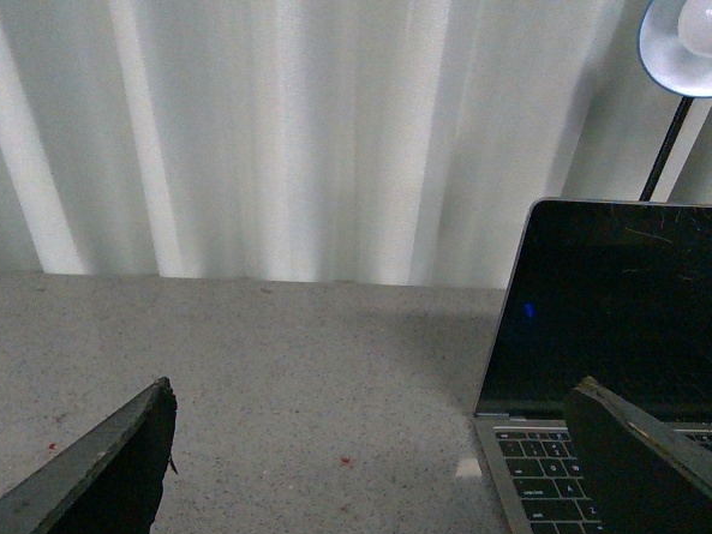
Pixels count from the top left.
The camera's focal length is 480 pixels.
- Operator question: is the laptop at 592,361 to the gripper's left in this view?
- No.
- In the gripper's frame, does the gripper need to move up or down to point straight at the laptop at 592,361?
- Down.
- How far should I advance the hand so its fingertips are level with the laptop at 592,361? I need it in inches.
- 9.4 in.
